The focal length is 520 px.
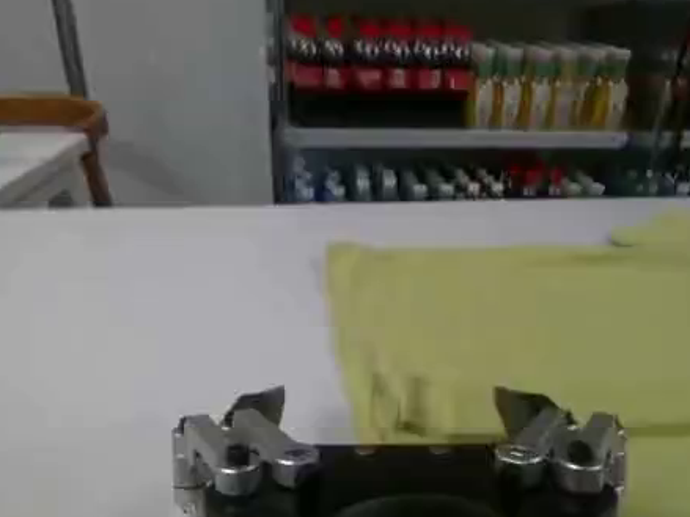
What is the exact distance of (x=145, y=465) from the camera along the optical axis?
24.1cm

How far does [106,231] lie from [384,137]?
868 mm

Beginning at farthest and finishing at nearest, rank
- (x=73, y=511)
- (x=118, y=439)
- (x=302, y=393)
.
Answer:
(x=302, y=393) → (x=118, y=439) → (x=73, y=511)

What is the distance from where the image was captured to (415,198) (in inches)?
53.16

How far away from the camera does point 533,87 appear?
4.190ft

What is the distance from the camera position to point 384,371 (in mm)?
306

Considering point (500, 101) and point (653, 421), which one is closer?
point (653, 421)

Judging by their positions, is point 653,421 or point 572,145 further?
point 572,145

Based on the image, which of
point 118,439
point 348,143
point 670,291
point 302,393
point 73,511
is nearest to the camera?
point 73,511

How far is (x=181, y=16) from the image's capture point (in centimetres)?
163.4

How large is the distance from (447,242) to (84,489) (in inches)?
13.86

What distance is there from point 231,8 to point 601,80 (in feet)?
3.616

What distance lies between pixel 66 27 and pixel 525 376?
5.915 ft

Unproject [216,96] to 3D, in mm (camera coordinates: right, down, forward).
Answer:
(-424, -534, 1738)

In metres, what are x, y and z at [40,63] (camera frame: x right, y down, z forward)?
(-0.957, -0.612, 1.665)

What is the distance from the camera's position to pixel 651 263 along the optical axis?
0.451 m

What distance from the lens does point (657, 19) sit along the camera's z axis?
1225 millimetres

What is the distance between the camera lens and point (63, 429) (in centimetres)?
26.2

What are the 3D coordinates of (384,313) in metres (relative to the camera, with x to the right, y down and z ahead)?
(0.028, 0.039, 0.367)

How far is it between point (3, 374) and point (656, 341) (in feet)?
1.332

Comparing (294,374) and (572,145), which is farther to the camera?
(572,145)

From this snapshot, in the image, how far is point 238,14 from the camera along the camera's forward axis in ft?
5.370

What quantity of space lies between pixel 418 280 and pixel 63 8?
5.516ft
